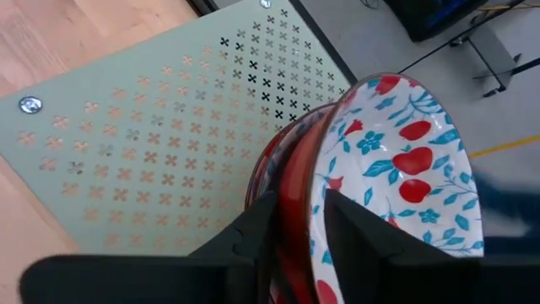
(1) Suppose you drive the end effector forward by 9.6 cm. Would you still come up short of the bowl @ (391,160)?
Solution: no
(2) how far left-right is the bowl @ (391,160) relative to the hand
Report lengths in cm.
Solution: right 6.4 cm
